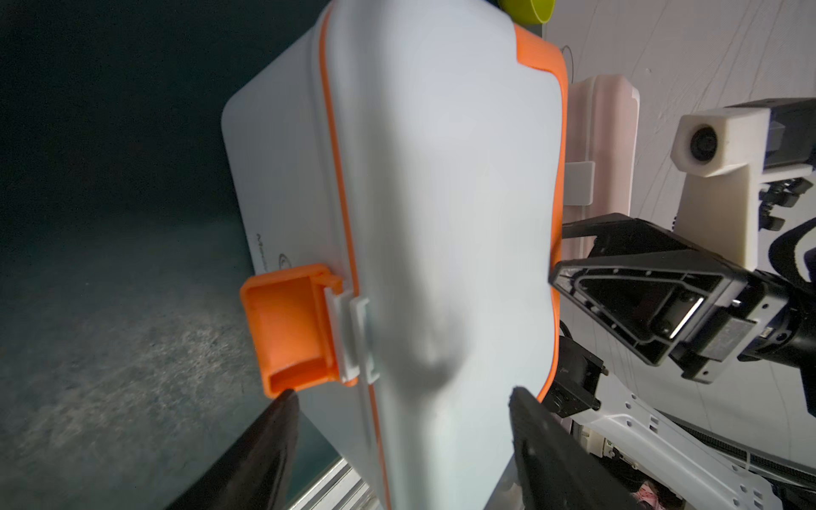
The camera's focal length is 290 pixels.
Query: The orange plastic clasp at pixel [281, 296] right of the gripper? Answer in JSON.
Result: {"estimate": false}
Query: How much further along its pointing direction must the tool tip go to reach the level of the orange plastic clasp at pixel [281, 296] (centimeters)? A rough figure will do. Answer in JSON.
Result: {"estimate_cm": 3}
